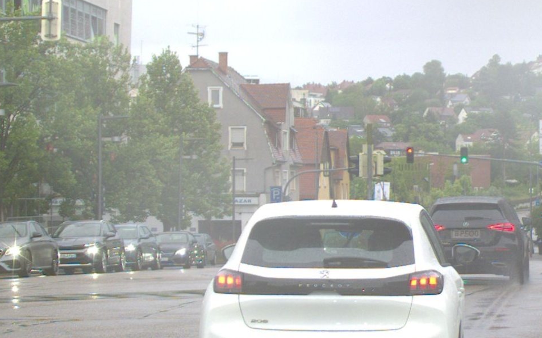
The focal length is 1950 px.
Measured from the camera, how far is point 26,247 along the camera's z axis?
155ft

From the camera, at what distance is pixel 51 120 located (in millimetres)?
78005

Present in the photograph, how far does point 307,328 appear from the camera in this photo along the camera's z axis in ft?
38.8

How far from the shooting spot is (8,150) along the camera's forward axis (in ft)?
255

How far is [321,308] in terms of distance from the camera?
1175 cm

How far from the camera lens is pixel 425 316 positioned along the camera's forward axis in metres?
11.8

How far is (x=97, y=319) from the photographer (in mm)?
23559

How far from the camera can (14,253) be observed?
4720cm

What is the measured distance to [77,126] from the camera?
80011mm
